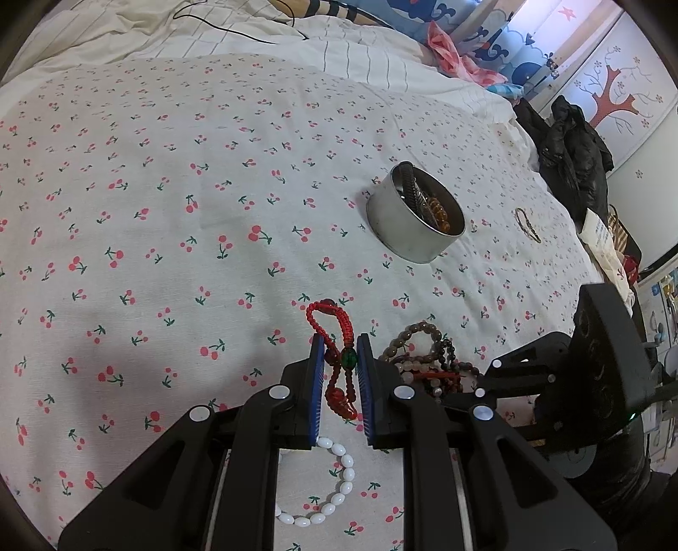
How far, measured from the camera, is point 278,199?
217 millimetres

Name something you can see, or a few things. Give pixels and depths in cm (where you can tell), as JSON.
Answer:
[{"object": "cherry-print bedspread", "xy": [148, 212], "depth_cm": 16.1}, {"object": "dark jacket", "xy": [572, 157]}, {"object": "red cord bracelet", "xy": [335, 339]}]

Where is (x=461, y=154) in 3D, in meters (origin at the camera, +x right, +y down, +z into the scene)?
(0.239, -0.234, 0.421)

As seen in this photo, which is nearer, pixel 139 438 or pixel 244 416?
pixel 244 416

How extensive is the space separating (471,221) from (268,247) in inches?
10.81

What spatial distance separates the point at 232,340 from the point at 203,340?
20mm

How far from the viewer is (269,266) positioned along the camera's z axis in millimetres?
187

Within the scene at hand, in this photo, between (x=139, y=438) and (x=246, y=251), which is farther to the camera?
(x=246, y=251)

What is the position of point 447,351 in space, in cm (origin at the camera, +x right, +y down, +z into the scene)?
(10.2, 6.8, 22.0)

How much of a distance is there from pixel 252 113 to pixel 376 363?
308mm

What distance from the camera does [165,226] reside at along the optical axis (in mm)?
164

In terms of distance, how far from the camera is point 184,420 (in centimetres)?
6.1

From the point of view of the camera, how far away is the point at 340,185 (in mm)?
266

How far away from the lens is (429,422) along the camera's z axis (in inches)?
2.49

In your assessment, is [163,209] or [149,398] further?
[163,209]

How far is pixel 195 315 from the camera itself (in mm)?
156

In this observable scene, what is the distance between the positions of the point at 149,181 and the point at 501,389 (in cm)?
32.0

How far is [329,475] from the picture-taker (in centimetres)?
13.7
